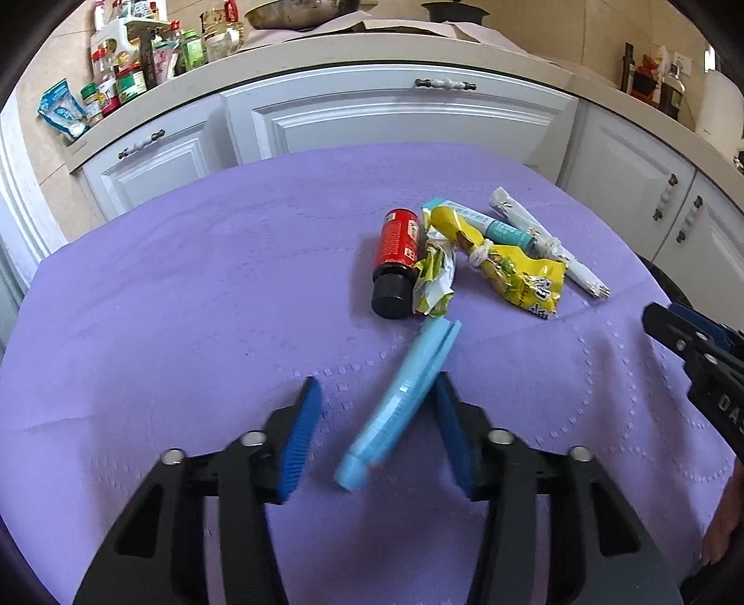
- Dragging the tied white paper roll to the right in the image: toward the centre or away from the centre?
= away from the centre
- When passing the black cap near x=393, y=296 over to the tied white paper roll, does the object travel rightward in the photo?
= yes
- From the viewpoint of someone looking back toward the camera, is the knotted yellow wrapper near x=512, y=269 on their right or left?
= left
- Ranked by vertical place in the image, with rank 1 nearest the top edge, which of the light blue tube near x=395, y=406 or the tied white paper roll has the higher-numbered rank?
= the light blue tube
